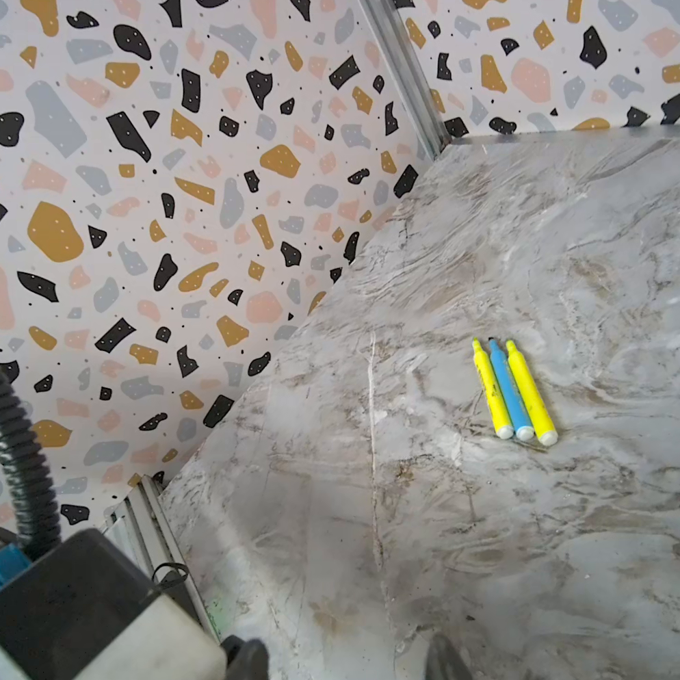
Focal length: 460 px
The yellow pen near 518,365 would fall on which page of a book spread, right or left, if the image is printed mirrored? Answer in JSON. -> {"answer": "left"}
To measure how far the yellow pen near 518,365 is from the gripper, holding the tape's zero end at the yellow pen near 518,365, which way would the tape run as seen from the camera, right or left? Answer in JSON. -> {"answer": "left"}
